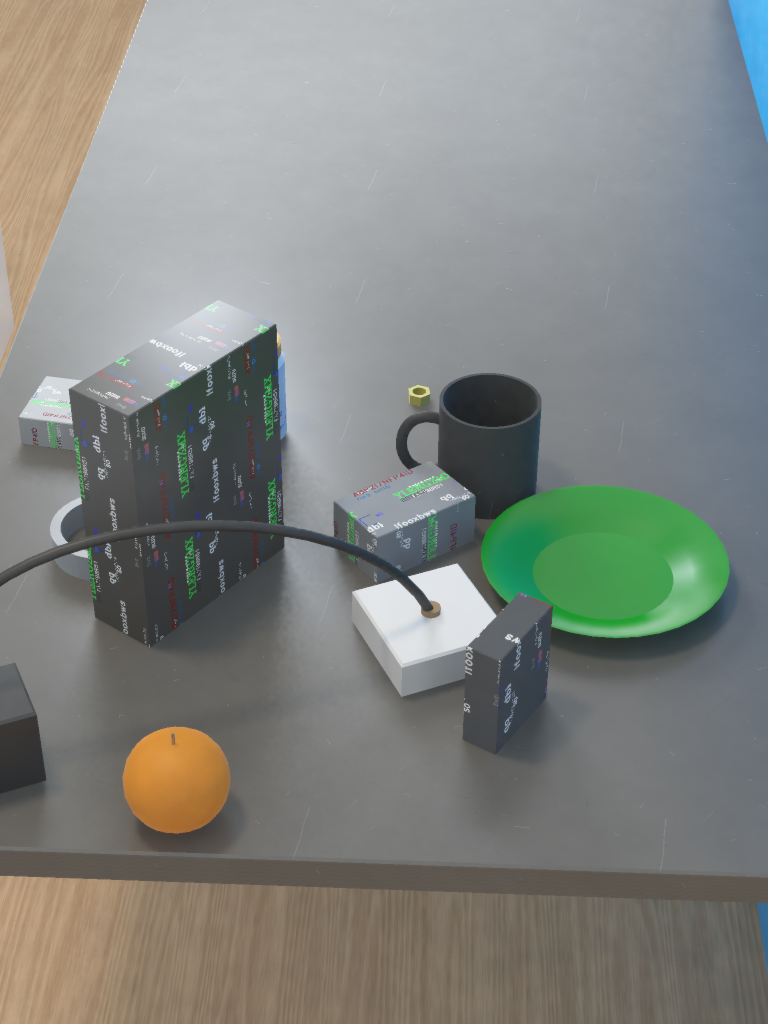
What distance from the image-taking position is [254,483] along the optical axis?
1497mm

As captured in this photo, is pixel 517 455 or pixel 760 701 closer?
pixel 760 701

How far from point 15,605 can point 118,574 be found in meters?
0.116

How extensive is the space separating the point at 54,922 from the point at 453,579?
0.852 meters

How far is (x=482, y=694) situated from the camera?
1344 millimetres

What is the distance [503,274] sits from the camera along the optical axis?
194.6cm

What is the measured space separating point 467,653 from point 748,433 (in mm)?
499

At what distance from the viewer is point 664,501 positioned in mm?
1588

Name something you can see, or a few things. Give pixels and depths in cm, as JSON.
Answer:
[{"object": "nut", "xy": [419, 395], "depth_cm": 174.1}, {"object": "mug", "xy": [482, 450], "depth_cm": 156.1}]

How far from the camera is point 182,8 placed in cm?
253.2

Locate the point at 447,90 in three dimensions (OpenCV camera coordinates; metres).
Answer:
(0.079, -0.524, 2.319)

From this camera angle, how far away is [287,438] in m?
1.701

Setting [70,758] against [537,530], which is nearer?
[70,758]

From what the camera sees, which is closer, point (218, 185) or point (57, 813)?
point (57, 813)

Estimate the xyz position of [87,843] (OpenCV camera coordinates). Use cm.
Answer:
(-20.7, 23.1, 129.9)

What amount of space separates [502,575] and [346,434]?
26.3cm

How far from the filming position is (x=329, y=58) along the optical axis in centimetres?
239.7

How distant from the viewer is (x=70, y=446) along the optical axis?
5.516 feet
